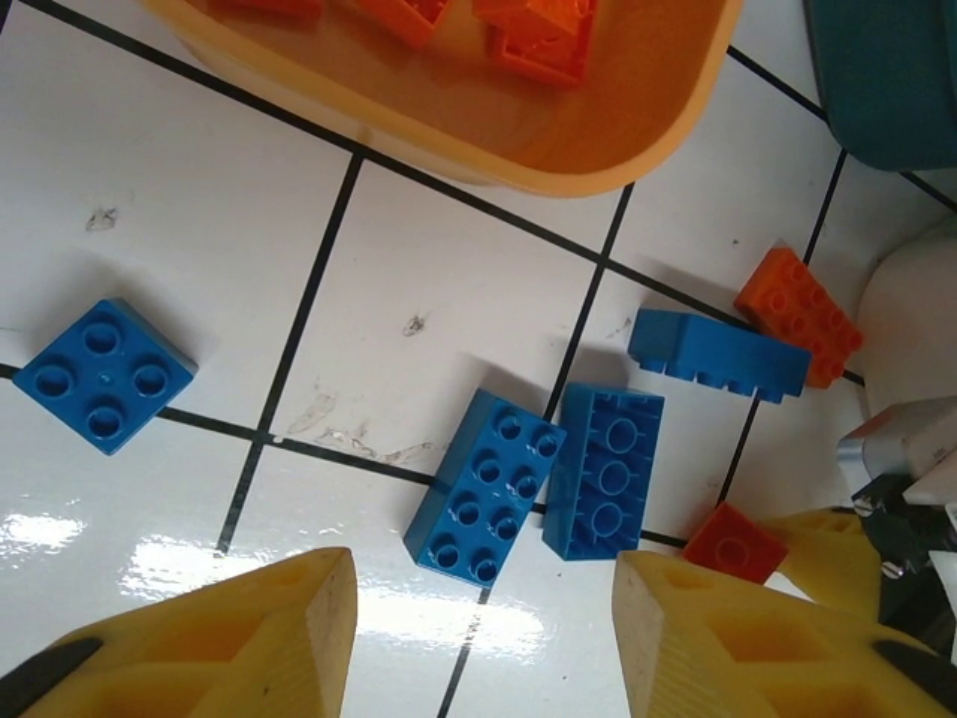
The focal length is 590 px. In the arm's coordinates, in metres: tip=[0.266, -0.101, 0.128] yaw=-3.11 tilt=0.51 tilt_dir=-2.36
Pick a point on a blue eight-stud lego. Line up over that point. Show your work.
Blue eight-stud lego: at (485, 485)
Spot straight below the gripper: (350, 422)
Offset right in the picture ≈ 0.041 m
Offset up in the picture ≈ -0.020 m
Picture right, in the arm's axes = (cos(yaw), sin(yaw)) = (cos(-3.11), sin(-3.11)) = (-1.000, -0.032)
Picture up, in the arm's axes = (-sin(yaw), cos(yaw)) = (0.032, -1.000)
Move = offset right × picture right + offset up × picture up = 0.041 × (-1.000, -0.032) + (-0.020) × (0.032, -1.000) = (-0.042, 0.019) m
Goal = tip + move = (0.266, -0.101) + (-0.042, 0.019) = (0.224, -0.082) m
Length of the move = √((-0.042)² + 0.019²) = 0.046 m
Lined up before the move (within 0.02 m)? 0.046 ≥ 0.02, so no
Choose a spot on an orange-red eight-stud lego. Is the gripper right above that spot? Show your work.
Orange-red eight-stud lego: at (797, 314)
Spot straight below the gripper: (350, 422)
Offset right in the picture ≈ 0.190 m
Offset up in the picture ≈ 0.035 m
Picture right, in the arm's axes = (cos(yaw), sin(yaw)) = (cos(-3.11), sin(-3.11)) = (-1.000, -0.032)
Picture up, in the arm's axes = (-sin(yaw), cos(yaw)) = (0.032, -1.000)
Move = offset right × picture right + offset up × picture up = 0.190 × (-1.000, -0.032) + 0.035 × (0.032, -1.000) = (-0.189, -0.041) m
Goal = tip + move = (0.266, -0.101) + (-0.189, -0.041) = (0.077, -0.142) m
Length of the move = √((-0.189)² + (-0.041)²) = 0.193 m
Lined up (within 0.02 m)? 0.193 ≥ 0.02, so no
